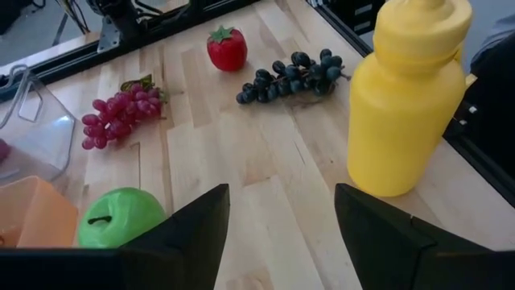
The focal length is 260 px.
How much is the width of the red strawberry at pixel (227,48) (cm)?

Probably around 6.4 centimeters.

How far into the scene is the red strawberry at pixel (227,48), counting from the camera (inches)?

The camera is 15.7 inches from the red strawberry at pixel (227,48).

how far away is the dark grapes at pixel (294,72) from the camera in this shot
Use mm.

355 millimeters from the camera.

